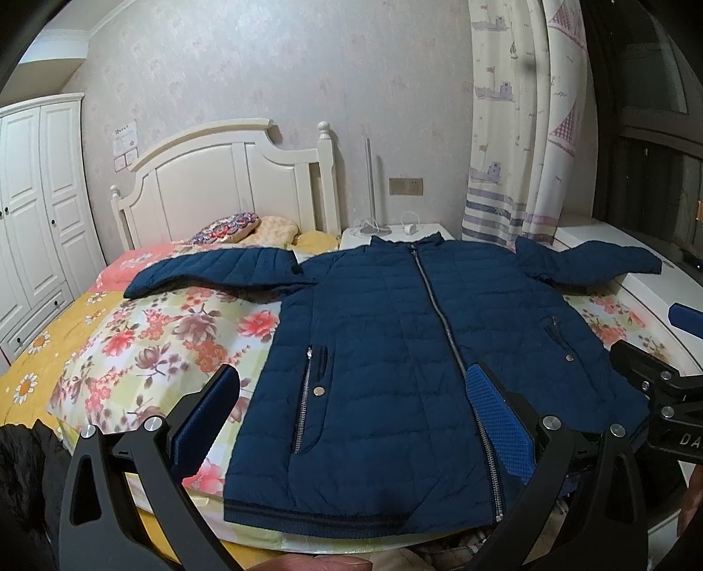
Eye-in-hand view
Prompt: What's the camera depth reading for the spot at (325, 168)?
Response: The depth is 47.3 inches.

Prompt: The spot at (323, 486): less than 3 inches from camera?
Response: Nope.

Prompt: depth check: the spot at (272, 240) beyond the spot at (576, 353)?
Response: Yep.

